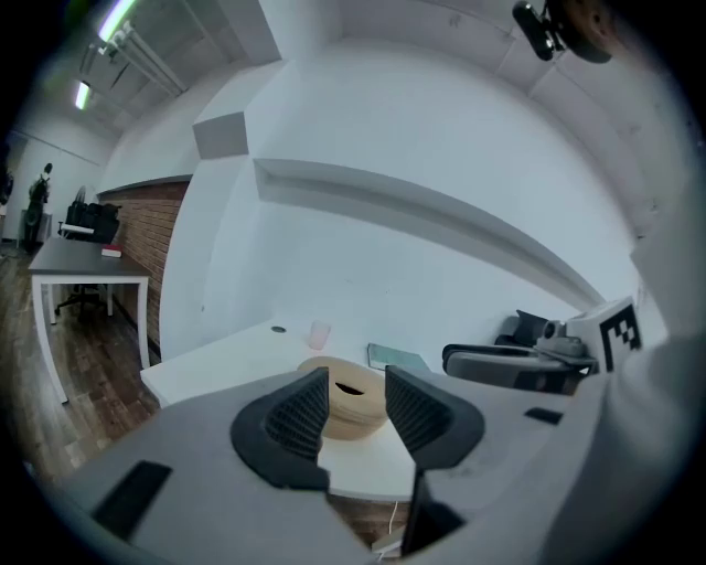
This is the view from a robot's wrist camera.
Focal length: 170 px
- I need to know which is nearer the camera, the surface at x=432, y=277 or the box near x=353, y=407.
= box near x=353, y=407
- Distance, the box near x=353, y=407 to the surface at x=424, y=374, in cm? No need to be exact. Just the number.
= 24
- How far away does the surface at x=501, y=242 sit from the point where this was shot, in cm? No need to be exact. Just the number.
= 69
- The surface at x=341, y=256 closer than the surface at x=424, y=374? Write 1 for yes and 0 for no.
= 0
